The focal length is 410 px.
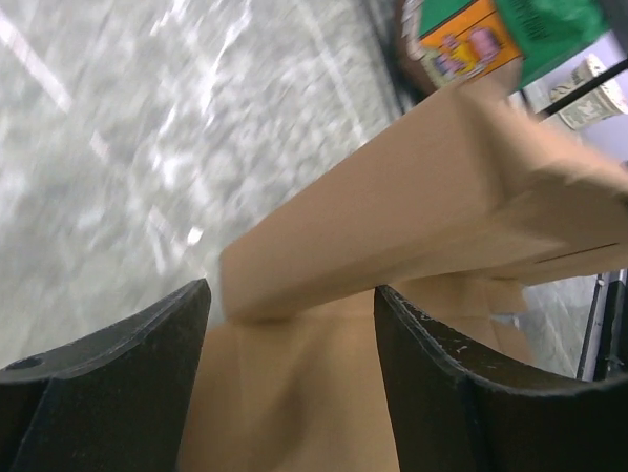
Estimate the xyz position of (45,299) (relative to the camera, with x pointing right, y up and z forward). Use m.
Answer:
(-0.096, -0.023, 0.143)

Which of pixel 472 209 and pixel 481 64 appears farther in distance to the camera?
pixel 481 64

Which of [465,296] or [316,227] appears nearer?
[316,227]

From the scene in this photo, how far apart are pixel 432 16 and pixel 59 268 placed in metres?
0.284

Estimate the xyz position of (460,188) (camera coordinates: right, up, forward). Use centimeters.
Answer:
(3.1, 1.0, 8.7)

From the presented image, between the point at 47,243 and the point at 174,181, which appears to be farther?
the point at 174,181

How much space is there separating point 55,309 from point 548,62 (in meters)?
0.321

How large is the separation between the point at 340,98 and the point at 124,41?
142 mm

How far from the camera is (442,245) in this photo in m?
0.096

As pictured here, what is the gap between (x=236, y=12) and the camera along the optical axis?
0.866 feet

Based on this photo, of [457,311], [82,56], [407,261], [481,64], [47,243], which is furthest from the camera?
[481,64]

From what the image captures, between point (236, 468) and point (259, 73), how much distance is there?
213 millimetres

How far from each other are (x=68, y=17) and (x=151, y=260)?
126 mm

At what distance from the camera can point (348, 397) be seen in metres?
0.197

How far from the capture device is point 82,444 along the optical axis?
0.220 feet

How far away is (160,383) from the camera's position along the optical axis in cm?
10.2

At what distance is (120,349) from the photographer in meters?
0.084

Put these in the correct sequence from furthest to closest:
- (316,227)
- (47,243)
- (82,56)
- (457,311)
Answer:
(457,311) > (82,56) > (47,243) > (316,227)

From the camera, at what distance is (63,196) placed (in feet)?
0.528

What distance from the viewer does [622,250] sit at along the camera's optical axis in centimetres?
21.3

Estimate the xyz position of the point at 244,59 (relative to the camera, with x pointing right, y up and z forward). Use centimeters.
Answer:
(-4.2, 10.7, 25.0)

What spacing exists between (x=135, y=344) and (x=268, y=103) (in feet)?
0.621

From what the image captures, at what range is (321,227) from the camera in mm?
124
